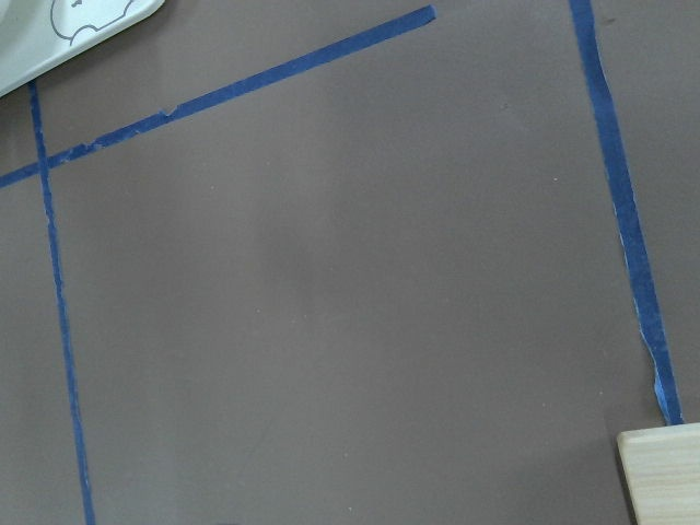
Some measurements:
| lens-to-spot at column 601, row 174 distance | 25.5cm. |
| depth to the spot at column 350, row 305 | 30.6cm. |
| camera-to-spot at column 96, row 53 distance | 38.6cm. |
